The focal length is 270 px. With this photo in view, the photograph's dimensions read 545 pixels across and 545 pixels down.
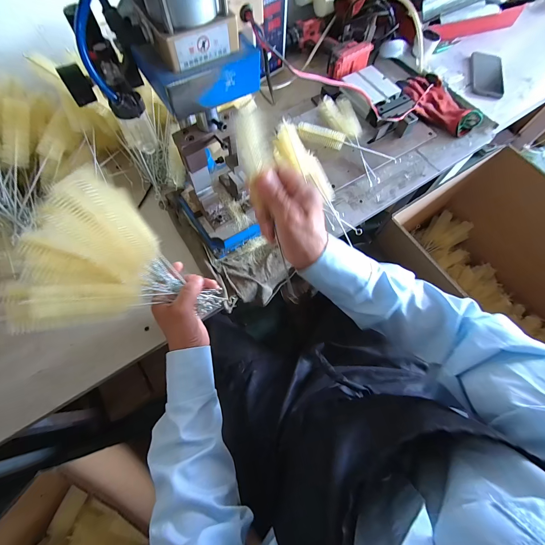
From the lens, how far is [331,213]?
0.548 meters

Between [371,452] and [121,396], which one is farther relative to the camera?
[121,396]

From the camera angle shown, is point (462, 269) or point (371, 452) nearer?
point (371, 452)

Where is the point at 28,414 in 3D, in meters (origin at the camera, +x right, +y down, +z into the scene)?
(-0.373, 0.217, 0.417)

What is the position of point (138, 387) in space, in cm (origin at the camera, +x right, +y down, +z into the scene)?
(-36.6, 31.5, 74.5)

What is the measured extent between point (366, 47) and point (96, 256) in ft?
2.518

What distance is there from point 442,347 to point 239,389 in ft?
1.225

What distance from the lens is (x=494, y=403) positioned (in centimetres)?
25.9

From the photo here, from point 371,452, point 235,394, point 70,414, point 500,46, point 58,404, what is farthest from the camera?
point 500,46

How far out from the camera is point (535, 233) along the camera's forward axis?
775 mm

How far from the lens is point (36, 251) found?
1.009ft

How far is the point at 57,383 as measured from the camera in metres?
0.437

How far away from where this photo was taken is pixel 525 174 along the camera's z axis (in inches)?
28.54

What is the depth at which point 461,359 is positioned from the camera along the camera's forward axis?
29.9 cm

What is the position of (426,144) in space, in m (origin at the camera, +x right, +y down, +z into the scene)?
(0.361, -0.300, 0.640)

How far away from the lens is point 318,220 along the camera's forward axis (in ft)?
1.004

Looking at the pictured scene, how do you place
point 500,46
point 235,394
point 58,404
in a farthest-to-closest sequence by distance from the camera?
point 500,46 > point 235,394 > point 58,404

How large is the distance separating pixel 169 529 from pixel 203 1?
0.529m

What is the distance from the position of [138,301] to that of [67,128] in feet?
1.283

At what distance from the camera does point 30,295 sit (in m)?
0.283

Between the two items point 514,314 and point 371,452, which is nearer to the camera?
point 371,452

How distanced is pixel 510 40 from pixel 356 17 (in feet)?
1.720

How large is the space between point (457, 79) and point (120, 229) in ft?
2.953
